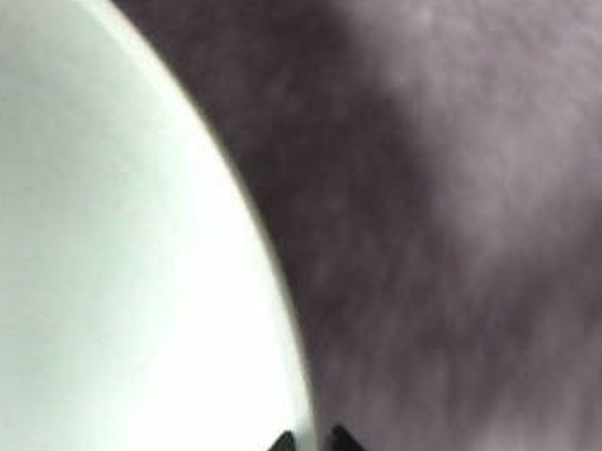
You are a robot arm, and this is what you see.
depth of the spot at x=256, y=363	6 in
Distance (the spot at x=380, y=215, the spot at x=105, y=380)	3 in
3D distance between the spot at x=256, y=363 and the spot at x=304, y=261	1 in
